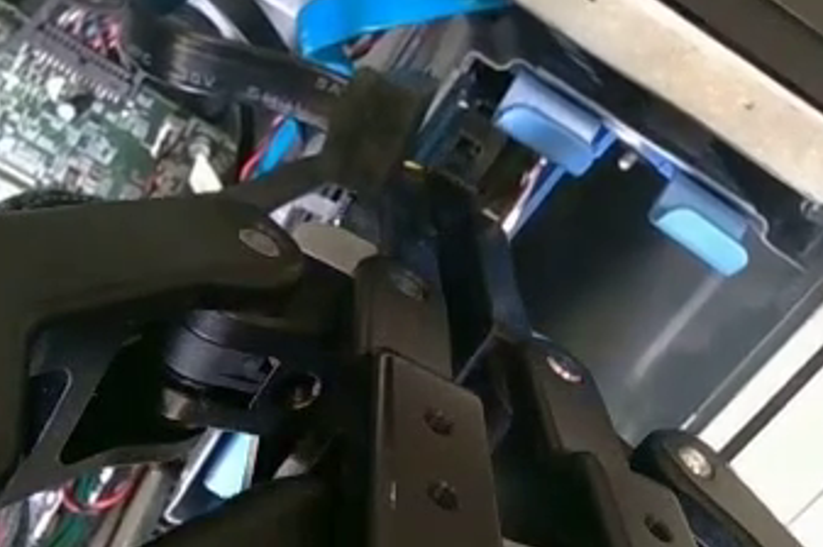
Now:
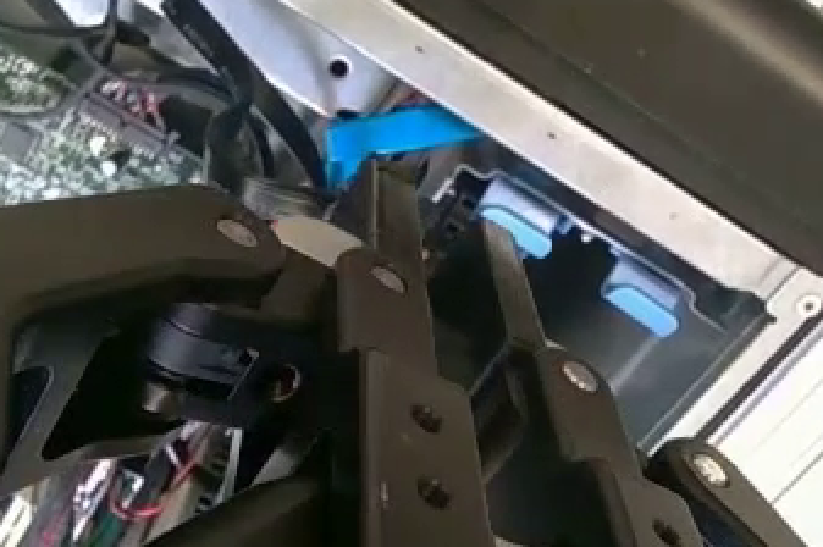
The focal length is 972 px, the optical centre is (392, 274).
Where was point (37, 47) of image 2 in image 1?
out of view
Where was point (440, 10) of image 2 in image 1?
out of view
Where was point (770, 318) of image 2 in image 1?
out of view
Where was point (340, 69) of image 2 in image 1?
out of view
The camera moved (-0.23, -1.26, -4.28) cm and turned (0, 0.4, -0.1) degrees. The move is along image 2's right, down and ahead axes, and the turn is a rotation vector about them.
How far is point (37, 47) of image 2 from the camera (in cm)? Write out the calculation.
Same point in image 1: out of view, so can't triangulate
Depth by eye ≈ 33.4 cm
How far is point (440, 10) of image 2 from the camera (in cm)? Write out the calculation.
Same point in image 1: out of view, so can't triangulate
Depth by eye ≈ 16.6 cm
